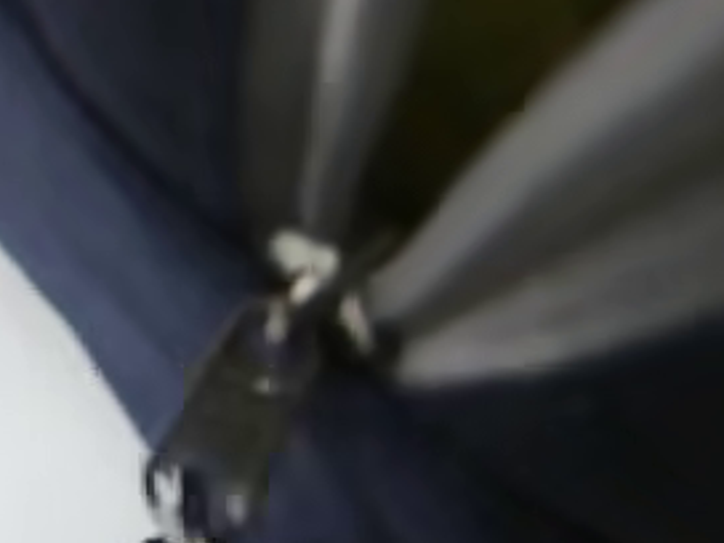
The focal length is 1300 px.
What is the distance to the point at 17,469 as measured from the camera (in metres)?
0.179

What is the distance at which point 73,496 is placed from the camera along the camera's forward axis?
179 mm

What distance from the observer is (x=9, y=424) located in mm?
182

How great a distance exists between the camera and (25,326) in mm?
188

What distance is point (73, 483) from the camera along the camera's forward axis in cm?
18.0

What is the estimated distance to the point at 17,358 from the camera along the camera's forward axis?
18.6 cm

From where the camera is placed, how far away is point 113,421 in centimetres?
18.4
